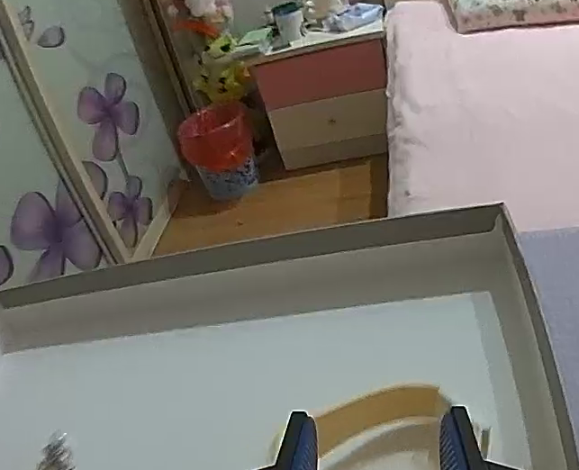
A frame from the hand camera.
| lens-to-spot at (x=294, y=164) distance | 7 feet |
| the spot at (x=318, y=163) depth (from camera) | 7 feet |
